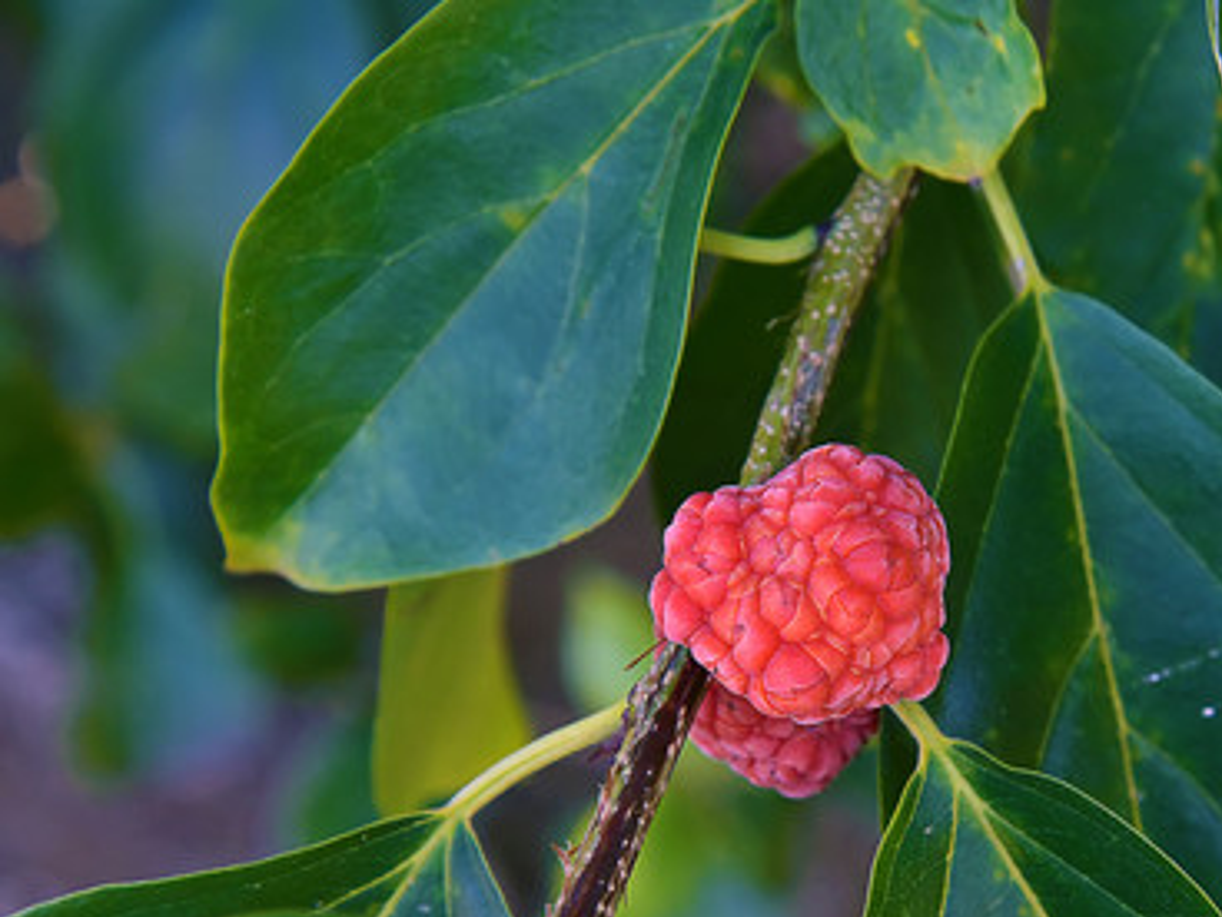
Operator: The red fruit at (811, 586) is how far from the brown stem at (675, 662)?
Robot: 1.4 cm
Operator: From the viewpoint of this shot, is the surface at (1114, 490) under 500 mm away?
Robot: yes
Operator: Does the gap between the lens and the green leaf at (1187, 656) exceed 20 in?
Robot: no
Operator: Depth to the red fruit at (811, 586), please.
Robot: Somewhere near 26.0 cm.
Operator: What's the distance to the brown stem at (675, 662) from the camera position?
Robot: The depth is 26.3 cm.
